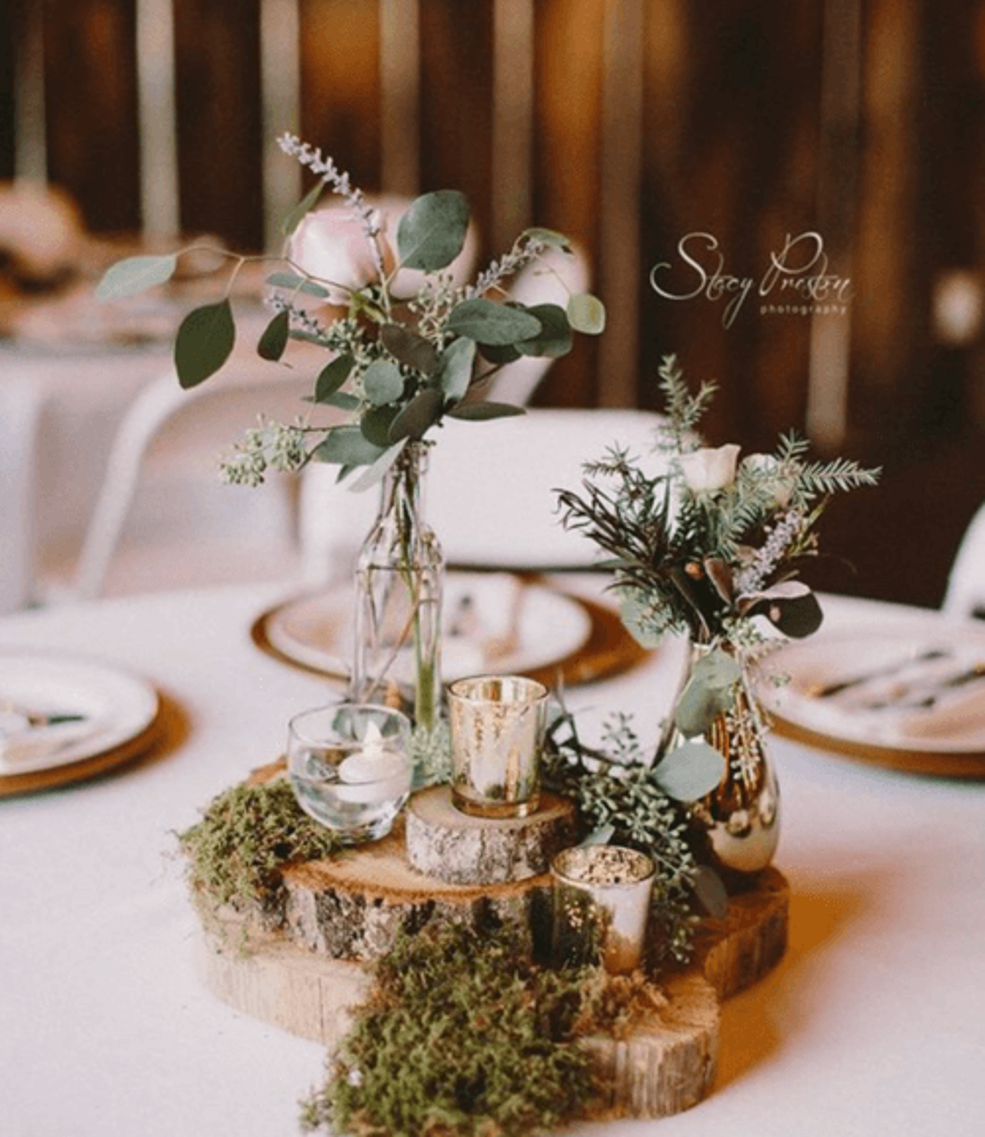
What's the physical length of the birch wood round @ (410, 899) (m)?
Answer:
I make the birch wood round @ (410, 899) about 0.31 m.
To pick up the pine greenery sprig @ (708, 527), how wide is it across (m)?
Answer:
0.15 m or so.
If I set the gold charger plate @ (566, 667) beside the white dinner plate @ (461, 627), which one is bigger?
Answer:
The bigger one is the gold charger plate.
Is it the gold charger plate @ (566, 667) or the pine greenery sprig @ (708, 527) that's farther from the camera?
Answer:
The gold charger plate, by depth.
